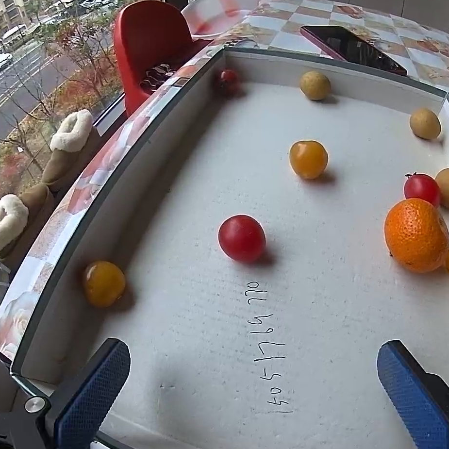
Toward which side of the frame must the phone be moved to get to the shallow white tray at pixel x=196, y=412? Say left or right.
Left
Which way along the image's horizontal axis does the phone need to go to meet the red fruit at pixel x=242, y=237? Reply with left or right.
Left
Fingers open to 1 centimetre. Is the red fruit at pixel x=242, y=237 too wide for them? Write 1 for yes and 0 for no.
1
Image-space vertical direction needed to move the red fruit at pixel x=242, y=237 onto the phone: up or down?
Up
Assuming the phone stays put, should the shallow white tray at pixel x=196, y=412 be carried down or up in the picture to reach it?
Up
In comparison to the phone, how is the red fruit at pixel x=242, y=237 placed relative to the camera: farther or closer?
Closer
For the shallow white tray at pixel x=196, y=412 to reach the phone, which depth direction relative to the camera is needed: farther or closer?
Farther
